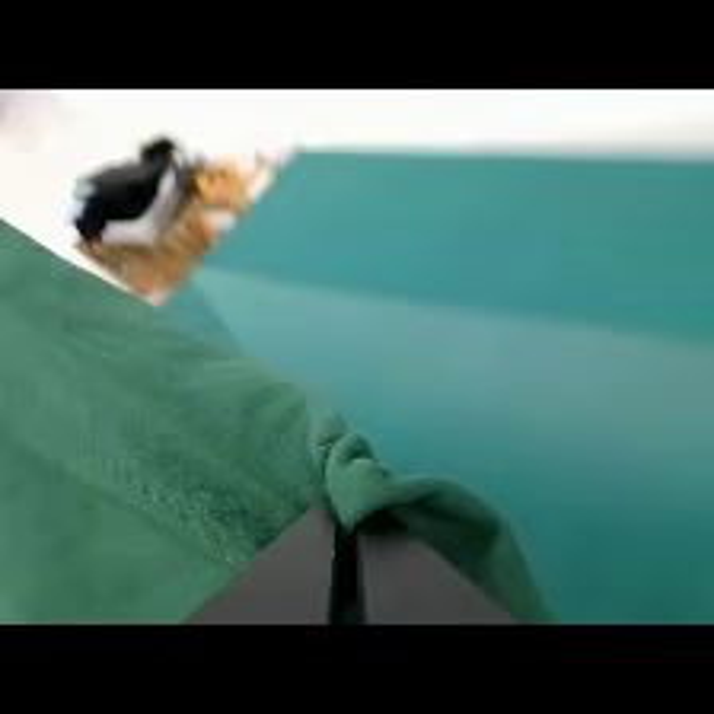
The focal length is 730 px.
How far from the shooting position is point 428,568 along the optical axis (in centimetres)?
12.3

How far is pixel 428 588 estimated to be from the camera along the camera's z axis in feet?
0.379

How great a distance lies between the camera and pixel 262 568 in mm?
124

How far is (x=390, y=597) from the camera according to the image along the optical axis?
116 mm

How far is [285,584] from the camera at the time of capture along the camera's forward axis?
117 mm
